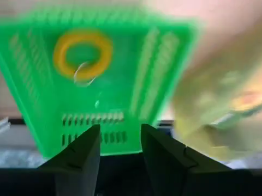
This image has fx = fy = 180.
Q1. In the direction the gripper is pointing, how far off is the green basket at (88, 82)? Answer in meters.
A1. About 0.085 m along the axis.

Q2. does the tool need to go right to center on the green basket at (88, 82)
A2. no

